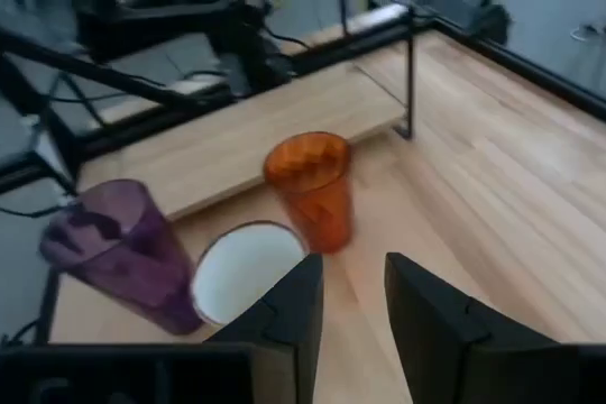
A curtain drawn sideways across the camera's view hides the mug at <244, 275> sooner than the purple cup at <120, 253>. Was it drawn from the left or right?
Right.
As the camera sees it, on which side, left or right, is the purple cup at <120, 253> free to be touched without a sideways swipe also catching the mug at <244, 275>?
Left.
